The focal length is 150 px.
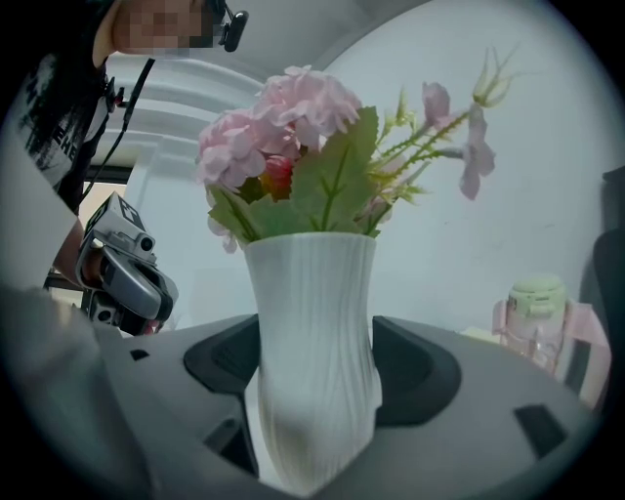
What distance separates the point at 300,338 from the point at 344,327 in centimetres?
2.1

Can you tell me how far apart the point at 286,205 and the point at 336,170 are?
27 millimetres

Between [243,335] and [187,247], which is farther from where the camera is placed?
[187,247]

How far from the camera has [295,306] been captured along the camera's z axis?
6.1 cm

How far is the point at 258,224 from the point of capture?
6.8 centimetres

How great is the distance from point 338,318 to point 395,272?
0.443m

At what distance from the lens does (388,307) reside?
437 mm

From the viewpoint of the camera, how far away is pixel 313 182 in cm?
6.1

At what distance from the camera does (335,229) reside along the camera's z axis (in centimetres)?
6.9

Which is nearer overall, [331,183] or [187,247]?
[331,183]

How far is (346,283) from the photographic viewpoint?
0.214 feet

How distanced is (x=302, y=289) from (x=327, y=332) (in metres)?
0.023

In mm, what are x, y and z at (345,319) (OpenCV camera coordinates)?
(14, 34, 65)

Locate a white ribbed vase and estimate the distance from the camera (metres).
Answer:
(312, 331), 0.060 metres

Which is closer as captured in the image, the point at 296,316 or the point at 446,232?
the point at 296,316

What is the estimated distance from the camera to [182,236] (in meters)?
0.691

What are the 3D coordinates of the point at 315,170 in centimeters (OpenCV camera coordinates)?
(0.0, -3.3, 6.0)

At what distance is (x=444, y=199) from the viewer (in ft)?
1.056
